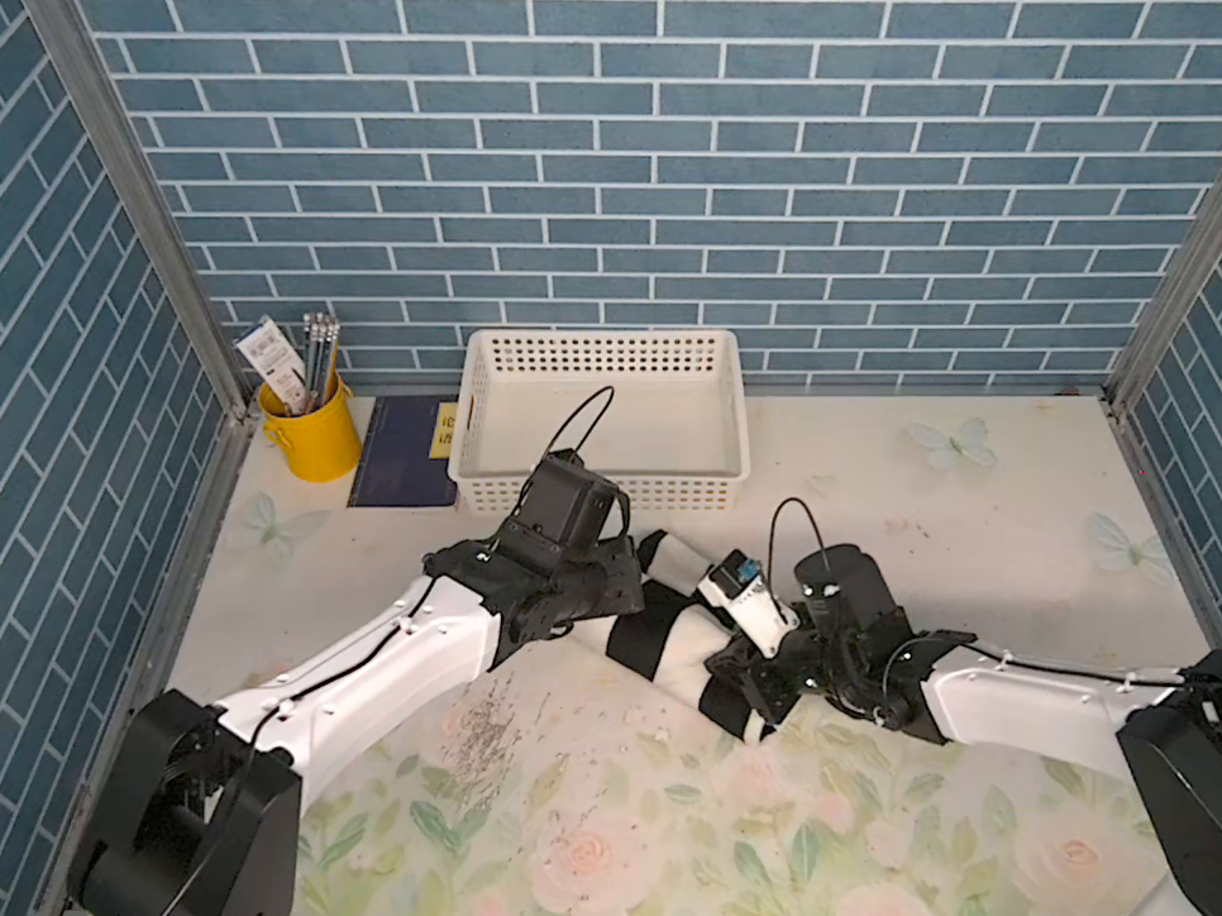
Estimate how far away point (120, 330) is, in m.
1.005
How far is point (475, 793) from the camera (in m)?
0.890
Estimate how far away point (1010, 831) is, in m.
0.874
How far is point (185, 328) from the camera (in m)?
1.142
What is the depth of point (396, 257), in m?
1.111
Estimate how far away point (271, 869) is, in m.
0.449
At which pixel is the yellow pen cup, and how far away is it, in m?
(320, 442), 1.079 m
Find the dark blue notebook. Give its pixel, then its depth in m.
(395, 466), 1.138 m
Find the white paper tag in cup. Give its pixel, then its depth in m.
(267, 349), 1.054 m
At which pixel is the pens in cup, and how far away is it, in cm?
(323, 332), 104.7 cm
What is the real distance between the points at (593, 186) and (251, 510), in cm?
55.7
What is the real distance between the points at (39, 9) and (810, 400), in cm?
93.5
